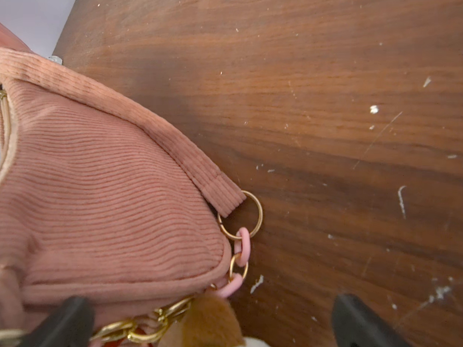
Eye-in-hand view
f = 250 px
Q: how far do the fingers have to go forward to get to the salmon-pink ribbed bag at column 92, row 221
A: about 0.046 m
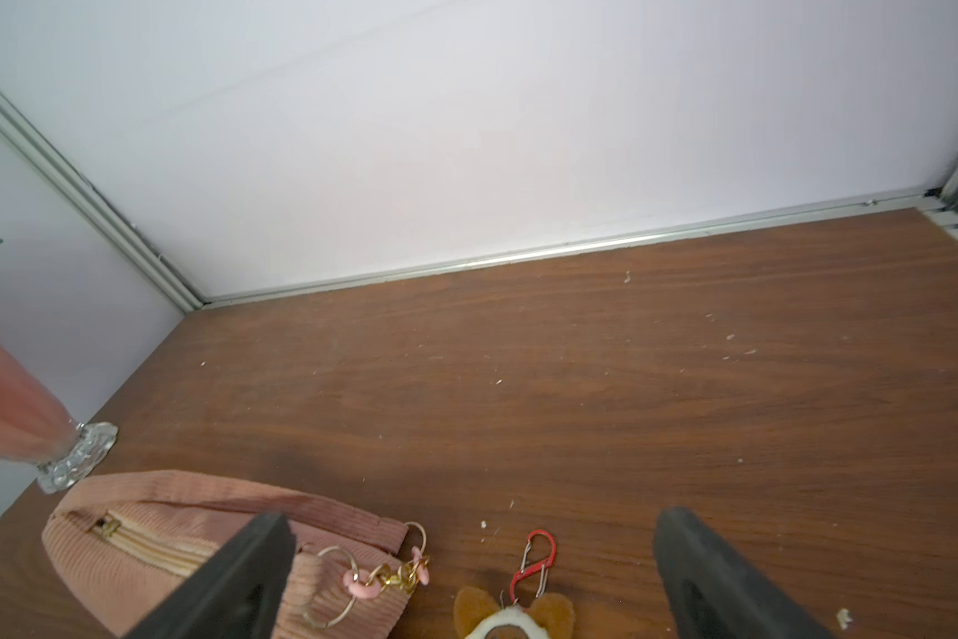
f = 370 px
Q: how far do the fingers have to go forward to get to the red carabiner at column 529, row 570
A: about 0.106 m
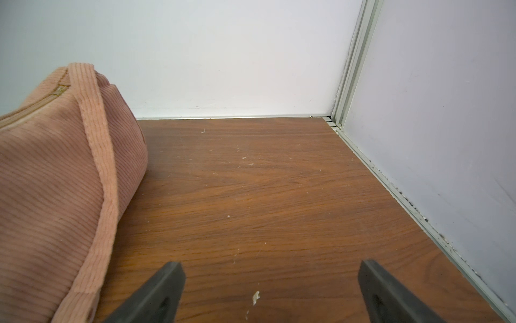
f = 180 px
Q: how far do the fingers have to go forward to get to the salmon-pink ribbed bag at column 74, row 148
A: about 0.091 m
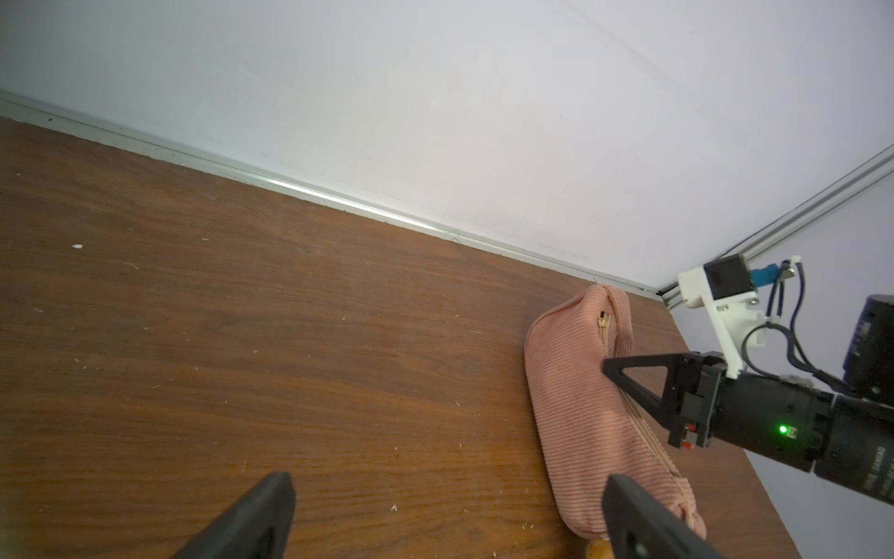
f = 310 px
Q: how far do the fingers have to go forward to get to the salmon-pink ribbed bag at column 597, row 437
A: about 0.162 m
